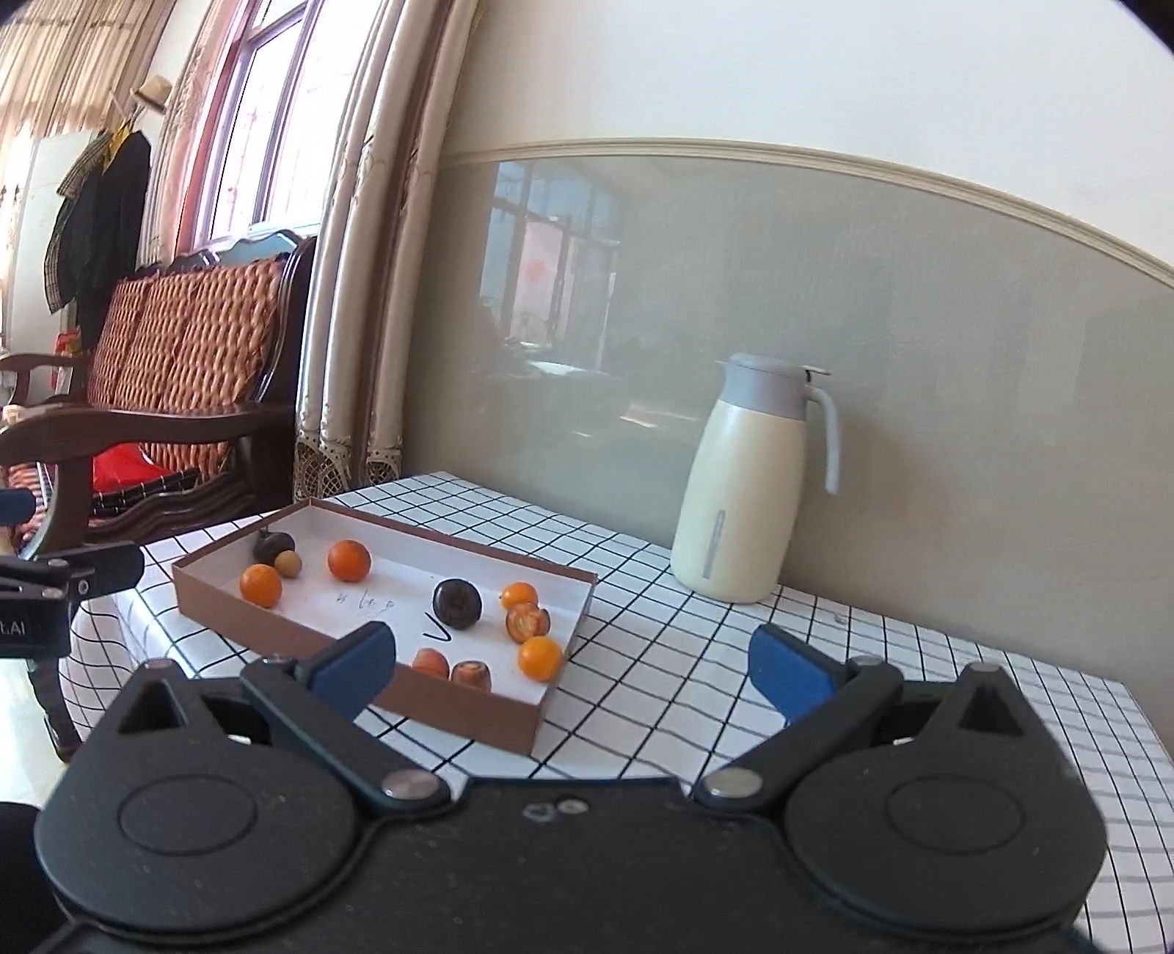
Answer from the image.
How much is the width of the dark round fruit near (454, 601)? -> 0.043 meters
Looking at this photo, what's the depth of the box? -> 0.439 meters
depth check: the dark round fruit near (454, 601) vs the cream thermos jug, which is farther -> the cream thermos jug
